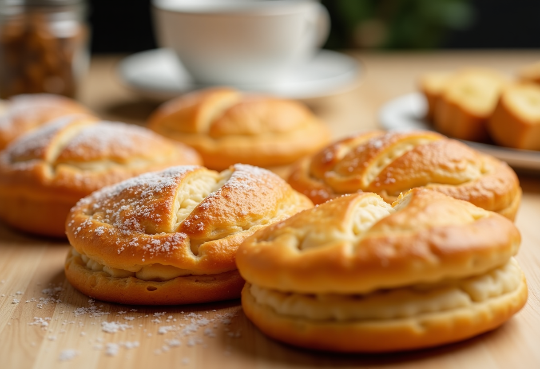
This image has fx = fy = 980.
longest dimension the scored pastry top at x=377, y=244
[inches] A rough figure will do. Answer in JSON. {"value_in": 4}
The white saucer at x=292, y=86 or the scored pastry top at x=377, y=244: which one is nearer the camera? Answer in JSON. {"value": "scored pastry top"}
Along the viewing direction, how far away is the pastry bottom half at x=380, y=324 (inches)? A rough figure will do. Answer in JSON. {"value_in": 12}
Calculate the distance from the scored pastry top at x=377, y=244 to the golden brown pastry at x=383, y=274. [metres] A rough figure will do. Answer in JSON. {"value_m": 0.01}
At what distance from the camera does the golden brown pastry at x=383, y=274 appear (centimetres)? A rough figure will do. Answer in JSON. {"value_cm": 31}
